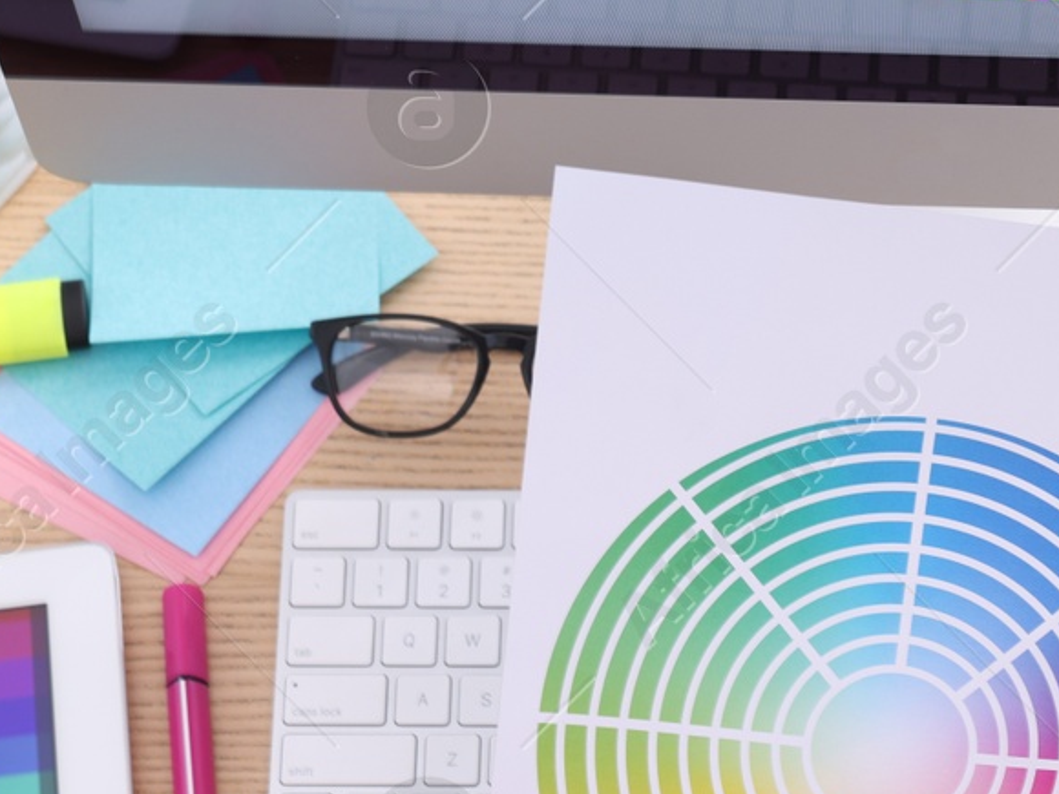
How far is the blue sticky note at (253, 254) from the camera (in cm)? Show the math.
Edge pixels: (91, 267), (378, 267)
True size: about 13.0 cm
Size in the image = 378 - 91 = 287 px
Focal length: about 1880 px
Distance = focal length * true size / size in the image = 1880 * 13.0 / 287 = 85.2 cm
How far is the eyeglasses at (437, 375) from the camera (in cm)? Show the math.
Edge pixels: (319, 366), (531, 382)
True size: about 9.5 cm
Size in the image = sqrt((531 - 319)^2 + (382 - 366)^2) = 213 px
Distance = focal length * true size / size in the image = 1880 * 9.5 / 213 = 83.8 cm
